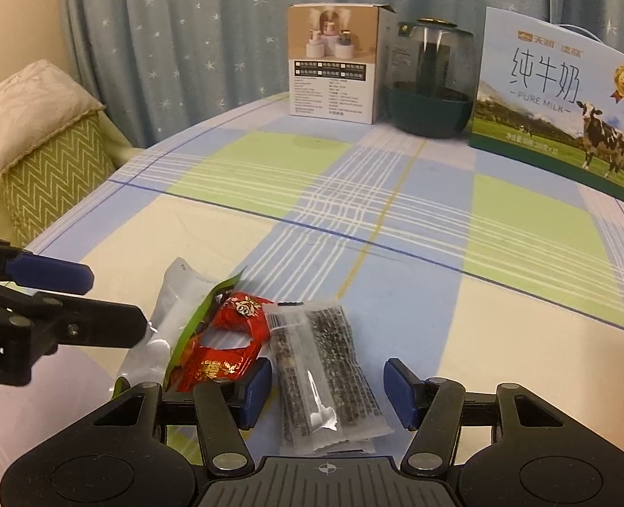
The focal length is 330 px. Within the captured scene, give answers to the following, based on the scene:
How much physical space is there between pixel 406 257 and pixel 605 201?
330 mm

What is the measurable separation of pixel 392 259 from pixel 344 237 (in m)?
0.041

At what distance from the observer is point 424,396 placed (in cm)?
9.3

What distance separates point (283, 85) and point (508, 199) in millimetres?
627

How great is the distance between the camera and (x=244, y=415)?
8.9 cm

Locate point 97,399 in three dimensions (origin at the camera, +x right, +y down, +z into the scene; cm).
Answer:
(-12.7, 8.1, 15.1)

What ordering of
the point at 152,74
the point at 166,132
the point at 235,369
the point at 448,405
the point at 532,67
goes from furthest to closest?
the point at 166,132, the point at 152,74, the point at 532,67, the point at 235,369, the point at 448,405

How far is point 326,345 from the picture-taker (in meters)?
0.155

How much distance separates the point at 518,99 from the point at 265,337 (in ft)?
1.347

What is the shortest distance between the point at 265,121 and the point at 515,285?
41.7 cm

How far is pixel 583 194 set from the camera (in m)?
0.314

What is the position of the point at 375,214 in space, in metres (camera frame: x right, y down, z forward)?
(0.052, -0.033, 0.275)

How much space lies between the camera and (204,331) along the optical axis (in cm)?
17.7

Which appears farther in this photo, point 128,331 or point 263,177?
point 263,177

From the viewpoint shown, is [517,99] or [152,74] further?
[152,74]

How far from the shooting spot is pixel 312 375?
0.466 feet

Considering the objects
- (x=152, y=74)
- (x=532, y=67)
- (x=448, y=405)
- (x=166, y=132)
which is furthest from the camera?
(x=166, y=132)

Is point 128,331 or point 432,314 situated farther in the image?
point 432,314

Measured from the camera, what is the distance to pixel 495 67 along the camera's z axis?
1.076 feet

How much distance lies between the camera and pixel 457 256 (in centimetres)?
23.1

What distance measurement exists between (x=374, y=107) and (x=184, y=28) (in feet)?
2.327

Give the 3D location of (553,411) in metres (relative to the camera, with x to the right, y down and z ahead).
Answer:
(0.061, 0.039, 0.061)

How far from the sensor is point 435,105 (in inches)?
15.32
